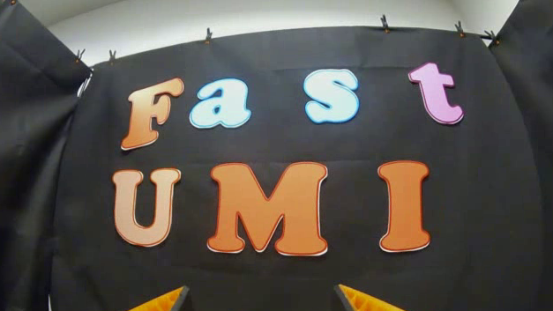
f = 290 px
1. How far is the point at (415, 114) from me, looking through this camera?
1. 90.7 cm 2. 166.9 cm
1. 90.7 cm
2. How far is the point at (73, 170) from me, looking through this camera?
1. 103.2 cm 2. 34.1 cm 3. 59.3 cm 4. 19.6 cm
1. 103.2 cm
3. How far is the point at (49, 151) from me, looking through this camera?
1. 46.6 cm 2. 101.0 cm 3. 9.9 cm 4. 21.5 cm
2. 101.0 cm
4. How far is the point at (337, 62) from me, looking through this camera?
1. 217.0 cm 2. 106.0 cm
2. 106.0 cm
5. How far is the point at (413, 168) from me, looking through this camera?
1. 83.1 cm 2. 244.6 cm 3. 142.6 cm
1. 83.1 cm
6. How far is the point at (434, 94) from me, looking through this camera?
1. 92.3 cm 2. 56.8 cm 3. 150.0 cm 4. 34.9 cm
1. 92.3 cm
